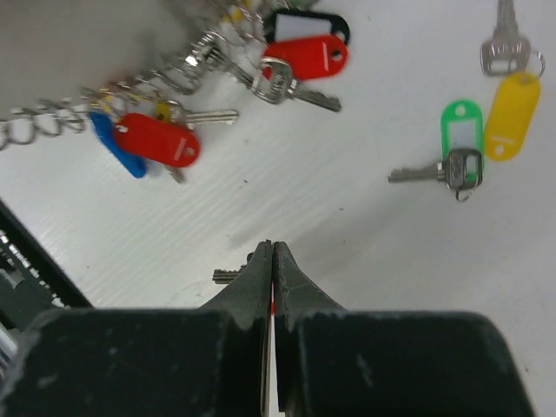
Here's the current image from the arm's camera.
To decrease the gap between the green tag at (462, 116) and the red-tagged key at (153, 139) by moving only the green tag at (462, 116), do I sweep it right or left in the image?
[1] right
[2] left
[2]
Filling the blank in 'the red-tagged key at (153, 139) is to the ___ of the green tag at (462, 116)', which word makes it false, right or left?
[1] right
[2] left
[1]
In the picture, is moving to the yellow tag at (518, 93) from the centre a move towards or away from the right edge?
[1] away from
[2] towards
[2]
